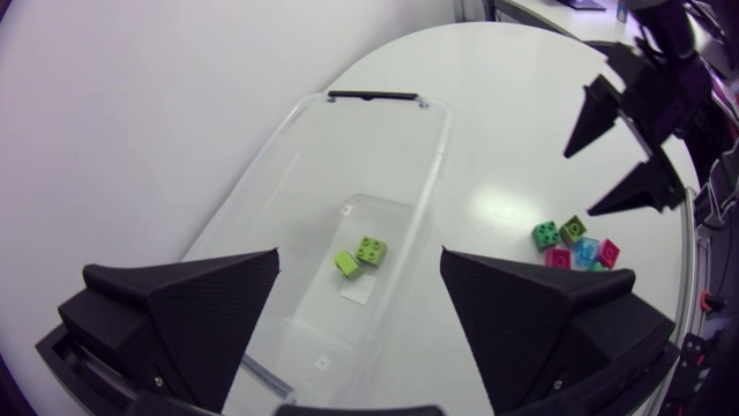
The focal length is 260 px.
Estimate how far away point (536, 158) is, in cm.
35.8
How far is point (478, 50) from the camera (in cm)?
57.3
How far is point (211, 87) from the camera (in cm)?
41.0
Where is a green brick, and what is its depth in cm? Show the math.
Pixel: (344, 261)
Opposite edges: (337, 253), (356, 277)
Apparent span = sqrt((356 - 337)^2 + (277 - 253)^2) = 31 px
Physical span ≈ 3.9 cm
Distance = focal length * physical span / apparent span = 260 * 3.9 / 31 = 32.7 cm
